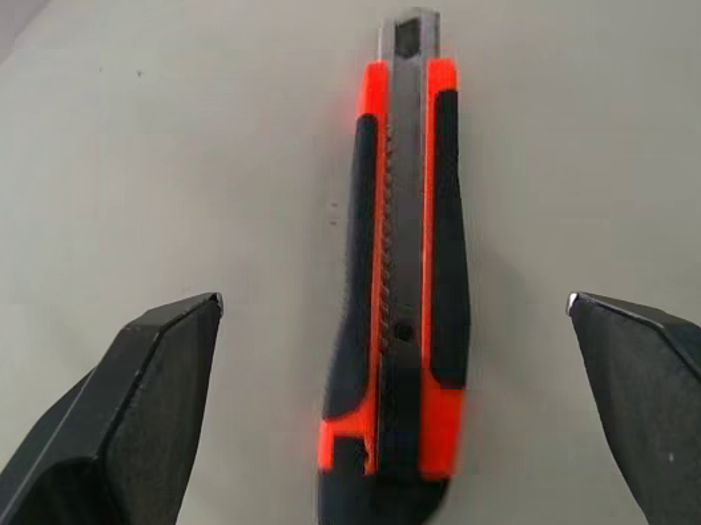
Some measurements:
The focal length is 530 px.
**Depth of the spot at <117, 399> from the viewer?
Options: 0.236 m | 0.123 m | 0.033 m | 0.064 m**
0.064 m

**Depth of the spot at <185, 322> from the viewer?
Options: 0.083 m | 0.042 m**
0.083 m

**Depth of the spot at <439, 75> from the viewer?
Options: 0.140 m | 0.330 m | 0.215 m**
0.140 m

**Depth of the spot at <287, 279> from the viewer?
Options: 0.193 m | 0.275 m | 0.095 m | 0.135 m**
0.135 m

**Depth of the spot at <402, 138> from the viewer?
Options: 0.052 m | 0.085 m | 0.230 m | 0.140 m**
0.140 m

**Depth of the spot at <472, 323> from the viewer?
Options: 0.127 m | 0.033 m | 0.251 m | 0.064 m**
0.127 m

